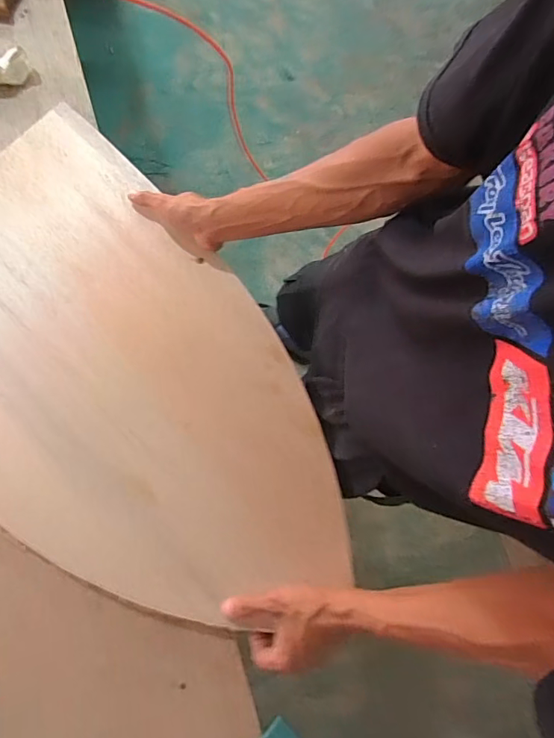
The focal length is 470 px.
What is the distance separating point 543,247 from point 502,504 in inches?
5.68

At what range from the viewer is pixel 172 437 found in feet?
2.004

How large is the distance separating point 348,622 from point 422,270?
37.8cm

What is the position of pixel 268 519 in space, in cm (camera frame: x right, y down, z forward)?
(-1.6, 17.5, 59.6)

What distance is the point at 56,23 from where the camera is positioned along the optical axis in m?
0.711

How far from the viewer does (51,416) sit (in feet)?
1.912

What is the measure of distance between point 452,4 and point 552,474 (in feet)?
6.644

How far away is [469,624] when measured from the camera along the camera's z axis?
18.92 inches

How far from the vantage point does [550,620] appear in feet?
1.459

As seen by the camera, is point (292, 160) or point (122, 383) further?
point (292, 160)

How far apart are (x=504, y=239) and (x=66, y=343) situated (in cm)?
51.8

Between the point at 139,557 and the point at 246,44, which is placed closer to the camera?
the point at 139,557

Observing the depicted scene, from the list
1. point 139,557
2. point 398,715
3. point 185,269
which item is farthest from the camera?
point 398,715

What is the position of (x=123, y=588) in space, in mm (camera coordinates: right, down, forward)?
(-183, 249, 568)

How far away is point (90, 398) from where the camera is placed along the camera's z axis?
59.7cm

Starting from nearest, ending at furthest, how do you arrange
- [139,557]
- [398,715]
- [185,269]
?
[139,557] → [185,269] → [398,715]

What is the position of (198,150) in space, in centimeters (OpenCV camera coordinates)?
(-28.5, -78.8, 158.2)

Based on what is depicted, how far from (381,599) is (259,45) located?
1.834m

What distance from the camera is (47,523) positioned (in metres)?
0.555

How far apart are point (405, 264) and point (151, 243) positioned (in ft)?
1.209

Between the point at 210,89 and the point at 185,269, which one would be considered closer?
the point at 185,269

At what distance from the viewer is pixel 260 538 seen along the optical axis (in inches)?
23.26

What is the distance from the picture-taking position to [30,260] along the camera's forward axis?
611 millimetres
